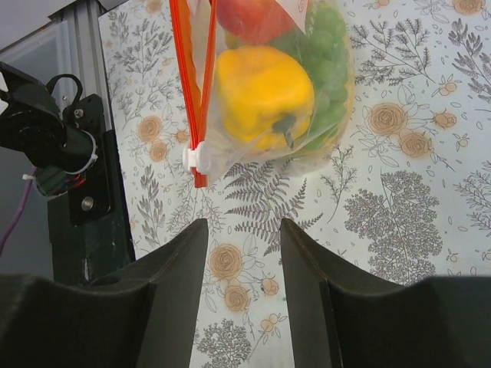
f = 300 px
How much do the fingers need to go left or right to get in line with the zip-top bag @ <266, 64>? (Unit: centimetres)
right 1.6 cm

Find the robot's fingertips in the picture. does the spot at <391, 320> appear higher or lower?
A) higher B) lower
B

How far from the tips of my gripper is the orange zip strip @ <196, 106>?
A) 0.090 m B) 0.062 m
B

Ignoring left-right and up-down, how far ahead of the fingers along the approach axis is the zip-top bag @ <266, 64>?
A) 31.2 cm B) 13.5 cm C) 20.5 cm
B

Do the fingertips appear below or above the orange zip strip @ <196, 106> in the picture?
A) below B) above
A

